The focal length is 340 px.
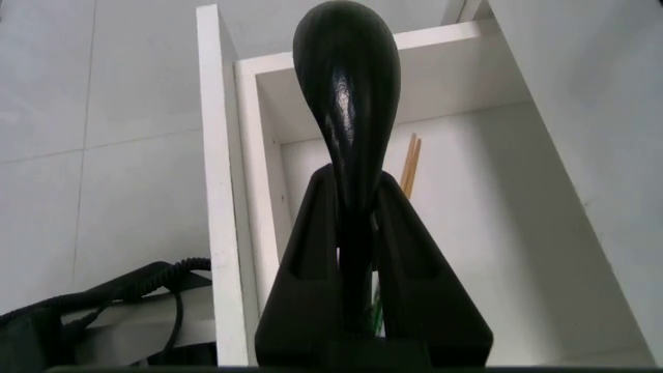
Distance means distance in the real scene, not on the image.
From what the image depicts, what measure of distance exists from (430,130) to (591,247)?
0.19m

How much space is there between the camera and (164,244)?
61.7 centimetres

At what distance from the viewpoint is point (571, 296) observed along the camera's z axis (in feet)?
1.03

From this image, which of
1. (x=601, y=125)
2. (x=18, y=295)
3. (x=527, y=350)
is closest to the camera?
(x=601, y=125)

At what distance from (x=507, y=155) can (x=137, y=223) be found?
24.40 inches

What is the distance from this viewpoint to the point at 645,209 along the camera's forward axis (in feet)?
0.55

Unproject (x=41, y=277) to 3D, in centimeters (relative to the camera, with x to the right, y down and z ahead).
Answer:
(-53.5, 16.9, 63.2)

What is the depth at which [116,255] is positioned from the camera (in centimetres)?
61.9

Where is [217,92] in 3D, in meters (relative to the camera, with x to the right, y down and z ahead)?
(-0.075, -0.063, 0.227)

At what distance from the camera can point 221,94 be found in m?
0.23

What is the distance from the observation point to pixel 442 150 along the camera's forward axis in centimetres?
37.3

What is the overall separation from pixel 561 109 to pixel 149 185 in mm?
662

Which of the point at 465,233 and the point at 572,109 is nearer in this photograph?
the point at 572,109

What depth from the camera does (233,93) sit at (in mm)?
253

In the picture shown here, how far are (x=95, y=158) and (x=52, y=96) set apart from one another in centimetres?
22.3

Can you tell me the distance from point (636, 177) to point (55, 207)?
864 mm

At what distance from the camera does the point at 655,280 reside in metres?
0.17

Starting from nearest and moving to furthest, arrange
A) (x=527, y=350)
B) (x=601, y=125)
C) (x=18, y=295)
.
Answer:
(x=601, y=125) → (x=527, y=350) → (x=18, y=295)

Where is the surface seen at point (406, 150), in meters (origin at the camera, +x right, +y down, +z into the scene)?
(0.087, -0.040, 0.382)

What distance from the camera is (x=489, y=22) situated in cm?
28.9

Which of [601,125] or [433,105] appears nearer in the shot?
[601,125]

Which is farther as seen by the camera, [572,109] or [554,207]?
[554,207]

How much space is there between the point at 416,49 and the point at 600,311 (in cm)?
29.0
